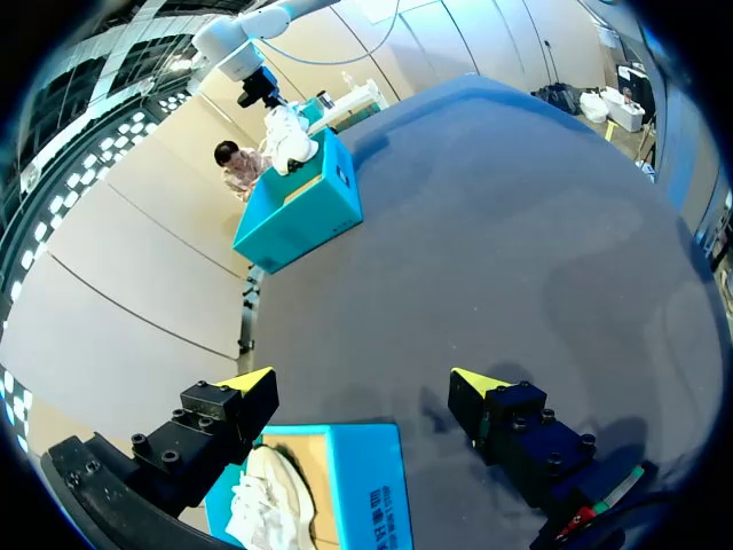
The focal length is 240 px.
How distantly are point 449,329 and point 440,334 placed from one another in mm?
14

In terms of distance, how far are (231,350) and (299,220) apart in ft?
5.364

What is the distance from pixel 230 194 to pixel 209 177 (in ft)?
1.201

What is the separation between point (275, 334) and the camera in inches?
20.02

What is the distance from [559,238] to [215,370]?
6.348ft

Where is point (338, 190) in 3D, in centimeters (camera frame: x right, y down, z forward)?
(-5.2, -18.1, 46.4)

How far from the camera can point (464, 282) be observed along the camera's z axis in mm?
338

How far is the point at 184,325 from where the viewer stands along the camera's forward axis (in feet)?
4.469

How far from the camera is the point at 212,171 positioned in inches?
79.91

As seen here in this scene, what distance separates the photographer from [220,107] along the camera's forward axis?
5.977 ft

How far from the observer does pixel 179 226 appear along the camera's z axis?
5.253ft

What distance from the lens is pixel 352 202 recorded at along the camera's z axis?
512 millimetres

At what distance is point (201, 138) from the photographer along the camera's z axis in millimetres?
1829

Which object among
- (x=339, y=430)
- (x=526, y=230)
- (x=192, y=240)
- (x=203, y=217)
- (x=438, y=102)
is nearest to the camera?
(x=339, y=430)

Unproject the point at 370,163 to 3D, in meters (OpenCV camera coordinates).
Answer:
(0.018, -0.342, 0.648)

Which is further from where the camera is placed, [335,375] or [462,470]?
[335,375]

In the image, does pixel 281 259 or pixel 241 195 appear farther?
pixel 241 195

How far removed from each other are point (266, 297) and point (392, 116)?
0.787 metres

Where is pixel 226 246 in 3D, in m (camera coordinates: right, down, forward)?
(-1.341, -0.329, 2.070)

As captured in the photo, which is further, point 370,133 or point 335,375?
point 370,133

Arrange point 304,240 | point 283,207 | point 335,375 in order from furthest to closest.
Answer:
point 304,240
point 283,207
point 335,375

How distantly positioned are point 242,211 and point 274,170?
2.071 metres

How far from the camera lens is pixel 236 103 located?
1.834 meters
